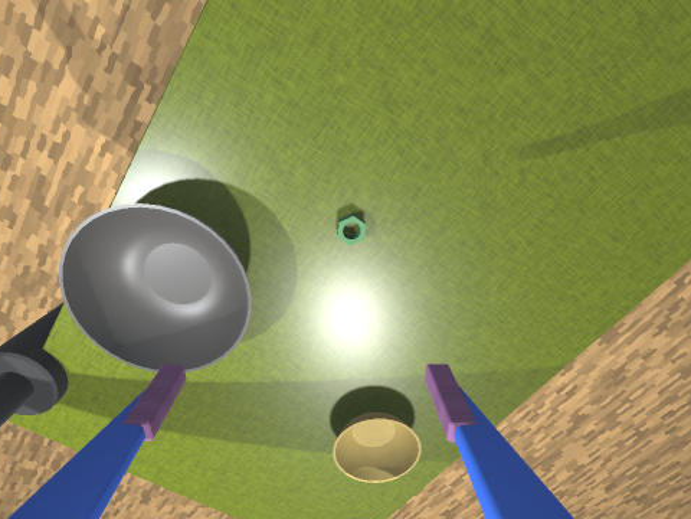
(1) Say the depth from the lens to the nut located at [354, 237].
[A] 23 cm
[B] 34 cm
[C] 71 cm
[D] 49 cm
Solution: B
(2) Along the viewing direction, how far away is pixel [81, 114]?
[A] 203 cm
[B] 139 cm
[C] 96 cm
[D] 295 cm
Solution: C
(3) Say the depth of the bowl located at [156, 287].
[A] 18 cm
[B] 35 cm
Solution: B
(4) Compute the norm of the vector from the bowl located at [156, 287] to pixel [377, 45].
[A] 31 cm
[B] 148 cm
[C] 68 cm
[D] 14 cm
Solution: A
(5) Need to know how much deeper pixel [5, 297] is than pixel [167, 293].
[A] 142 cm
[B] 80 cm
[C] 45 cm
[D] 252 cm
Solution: B
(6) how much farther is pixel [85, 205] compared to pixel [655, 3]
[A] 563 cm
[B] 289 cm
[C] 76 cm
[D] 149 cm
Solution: C
